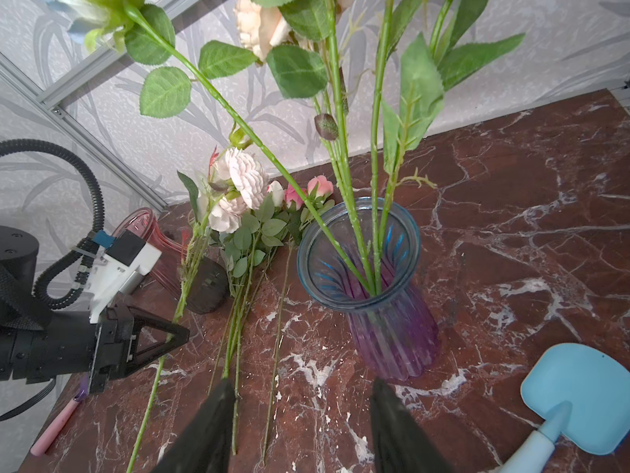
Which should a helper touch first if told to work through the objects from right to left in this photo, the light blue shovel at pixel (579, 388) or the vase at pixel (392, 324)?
The light blue shovel

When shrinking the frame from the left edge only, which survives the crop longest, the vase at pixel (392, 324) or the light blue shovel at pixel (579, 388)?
The light blue shovel

